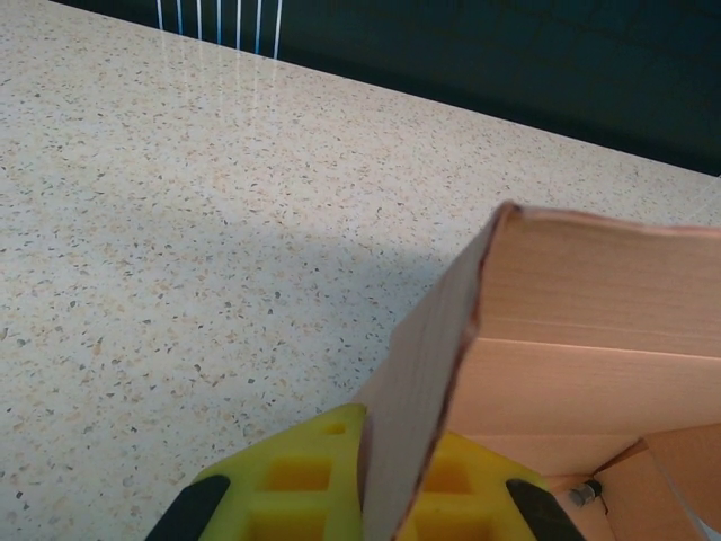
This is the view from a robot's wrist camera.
The spot at pixel [632, 437] is at a depth of 17.0 cm.
Subtracting the depth of the spot at pixel [356, 418] from that of the spot at pixel [582, 160] gives 33.7 cm.
distance from the spot at pixel [532, 442] to the spot at pixel [356, 418] is roughly 10.8 cm
In the real scene, the spot at pixel [69, 317] and the spot at pixel [582, 160] are separated by 43.2 cm, point to point.
The spot at pixel [438, 482] sits 6.8 cm from the camera.
From where the picture was taken, the spot at pixel [197, 290] is about 23.2 cm away.
